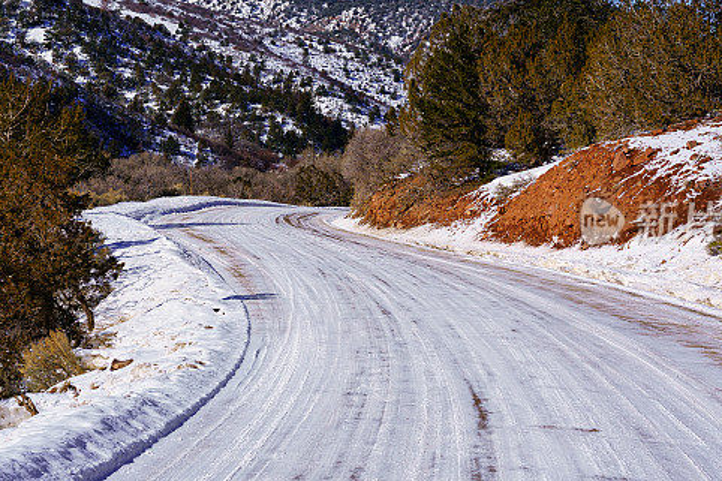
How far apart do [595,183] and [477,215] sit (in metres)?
4.95

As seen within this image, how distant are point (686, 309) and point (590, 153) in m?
9.01

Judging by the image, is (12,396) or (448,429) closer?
(448,429)

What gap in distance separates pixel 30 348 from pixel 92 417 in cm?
569

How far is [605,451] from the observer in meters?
4.39

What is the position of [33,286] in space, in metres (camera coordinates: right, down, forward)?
(-5.90, 0.83, 10.89)

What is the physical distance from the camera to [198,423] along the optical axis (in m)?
5.18

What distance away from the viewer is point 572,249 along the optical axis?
16436mm

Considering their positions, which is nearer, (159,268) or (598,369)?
(598,369)

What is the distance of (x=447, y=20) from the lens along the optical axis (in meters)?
24.4

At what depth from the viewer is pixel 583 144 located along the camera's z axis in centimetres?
2117

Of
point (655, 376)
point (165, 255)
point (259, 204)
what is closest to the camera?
point (655, 376)

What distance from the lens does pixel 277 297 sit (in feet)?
37.9

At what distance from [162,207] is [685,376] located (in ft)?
103

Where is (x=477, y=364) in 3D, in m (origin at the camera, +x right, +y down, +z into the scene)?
(1.20, 1.29, 6.71)

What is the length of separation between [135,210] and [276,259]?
62.5 ft

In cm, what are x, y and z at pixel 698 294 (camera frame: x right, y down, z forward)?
(544, 86, 1066)

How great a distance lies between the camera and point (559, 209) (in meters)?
17.6

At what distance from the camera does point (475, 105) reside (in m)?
23.1

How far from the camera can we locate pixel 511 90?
2270 cm

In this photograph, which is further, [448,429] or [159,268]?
[159,268]

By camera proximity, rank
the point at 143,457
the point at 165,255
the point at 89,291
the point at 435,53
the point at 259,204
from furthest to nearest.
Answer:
1. the point at 259,204
2. the point at 435,53
3. the point at 165,255
4. the point at 89,291
5. the point at 143,457

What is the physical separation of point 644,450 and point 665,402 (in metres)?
1.22
